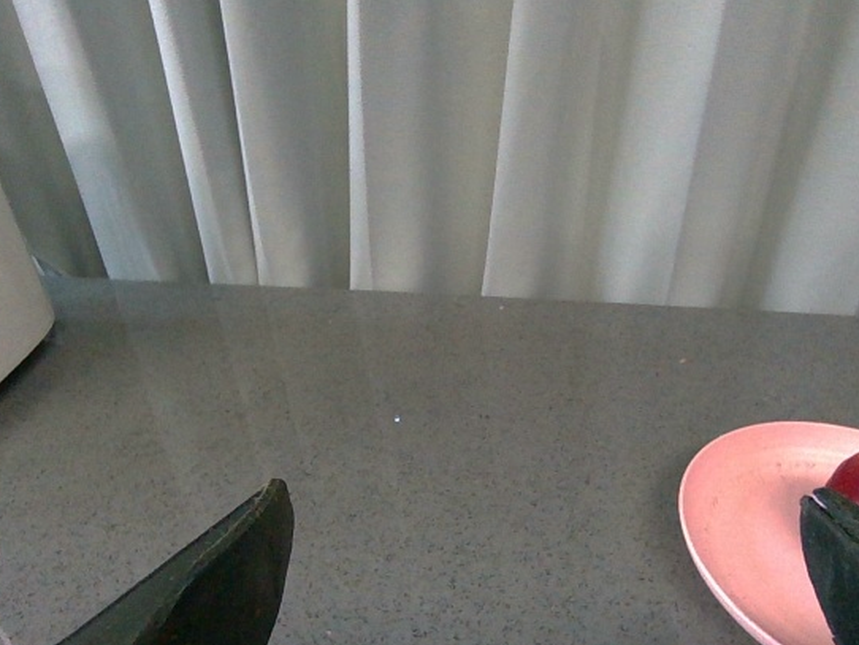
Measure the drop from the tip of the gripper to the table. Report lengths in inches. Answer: 9.5
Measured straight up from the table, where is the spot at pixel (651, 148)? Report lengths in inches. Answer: 6.9
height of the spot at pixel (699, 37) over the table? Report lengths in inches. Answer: 10.8
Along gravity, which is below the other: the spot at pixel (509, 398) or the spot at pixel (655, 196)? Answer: spot at pixel (509, 398)
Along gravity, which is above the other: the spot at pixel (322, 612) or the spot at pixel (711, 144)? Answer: spot at pixel (711, 144)
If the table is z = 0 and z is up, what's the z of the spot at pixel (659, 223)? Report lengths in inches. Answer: 4.0
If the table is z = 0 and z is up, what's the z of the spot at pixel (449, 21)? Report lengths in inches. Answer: 11.2
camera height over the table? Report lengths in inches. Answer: 12.3
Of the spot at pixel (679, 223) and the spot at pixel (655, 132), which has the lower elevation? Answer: spot at pixel (679, 223)
